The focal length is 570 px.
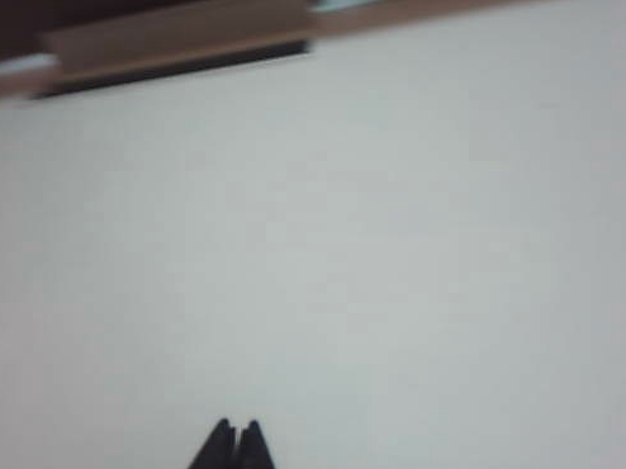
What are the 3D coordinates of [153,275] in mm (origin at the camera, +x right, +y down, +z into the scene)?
(-103, 27, 370)

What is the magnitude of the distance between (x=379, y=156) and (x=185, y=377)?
0.219 m

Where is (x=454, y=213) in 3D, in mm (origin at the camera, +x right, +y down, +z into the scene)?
(86, -13, 353)

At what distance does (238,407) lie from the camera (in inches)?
10.69

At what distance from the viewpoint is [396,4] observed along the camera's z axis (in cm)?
71.6

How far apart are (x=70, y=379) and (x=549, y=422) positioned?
0.237 m

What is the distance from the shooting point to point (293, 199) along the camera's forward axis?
0.405 meters

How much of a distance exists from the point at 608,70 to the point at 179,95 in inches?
16.33

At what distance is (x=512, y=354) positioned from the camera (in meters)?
0.263

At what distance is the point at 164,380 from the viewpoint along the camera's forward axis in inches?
11.61

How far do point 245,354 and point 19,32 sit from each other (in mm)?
729

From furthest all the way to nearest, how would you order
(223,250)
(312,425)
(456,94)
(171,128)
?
(171,128) > (456,94) > (223,250) > (312,425)

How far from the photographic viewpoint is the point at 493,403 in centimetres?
24.5

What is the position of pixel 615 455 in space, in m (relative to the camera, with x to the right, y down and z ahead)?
(0.111, 0.081, 0.218)

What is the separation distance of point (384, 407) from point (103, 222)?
280 millimetres

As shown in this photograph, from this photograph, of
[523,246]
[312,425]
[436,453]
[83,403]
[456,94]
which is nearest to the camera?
[436,453]

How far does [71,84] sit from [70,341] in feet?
1.727

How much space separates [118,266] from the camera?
15.24 inches

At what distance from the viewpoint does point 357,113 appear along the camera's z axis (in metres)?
0.493

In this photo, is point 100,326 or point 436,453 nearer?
point 436,453

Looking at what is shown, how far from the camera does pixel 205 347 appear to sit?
1.007ft

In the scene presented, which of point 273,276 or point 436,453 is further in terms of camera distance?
point 273,276

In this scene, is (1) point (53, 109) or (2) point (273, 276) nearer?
(2) point (273, 276)
